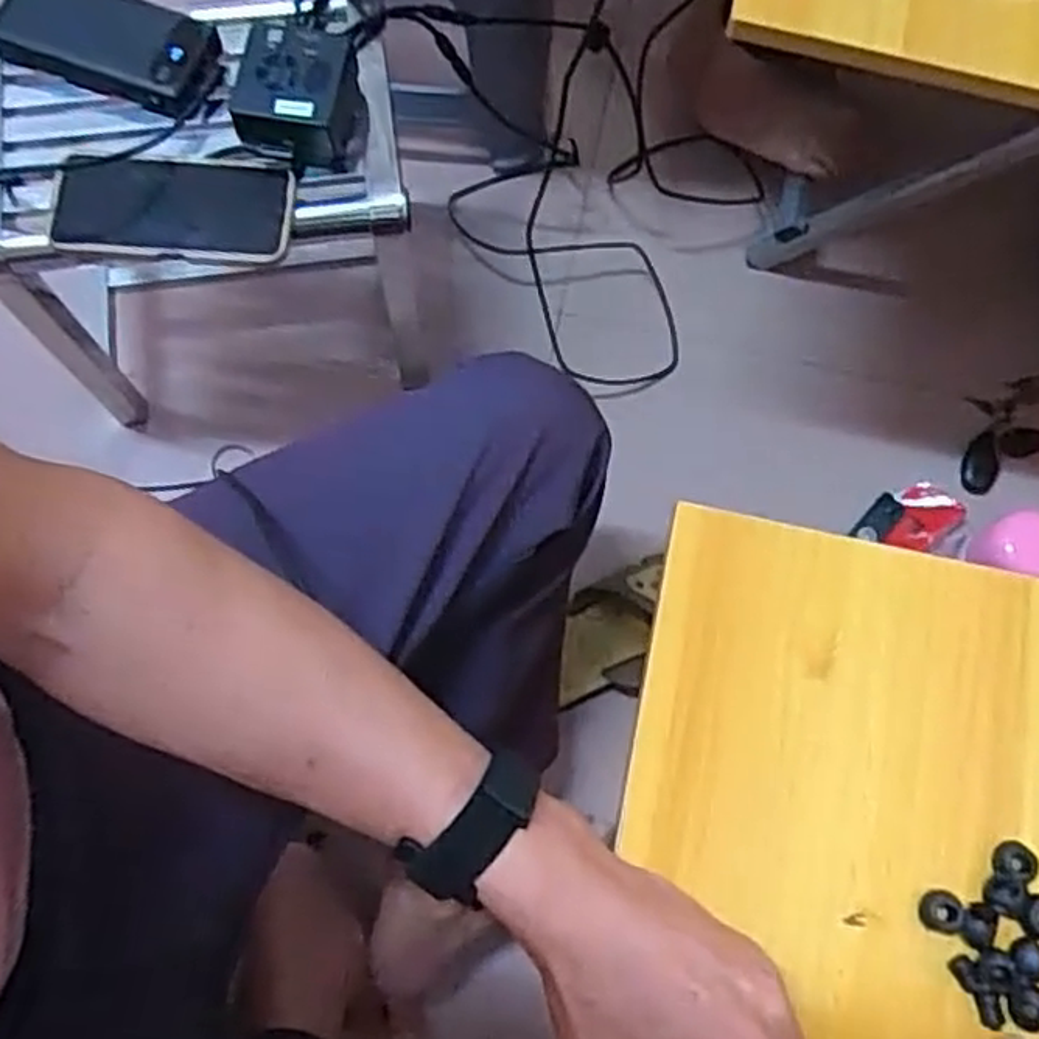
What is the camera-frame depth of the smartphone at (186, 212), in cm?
67.3
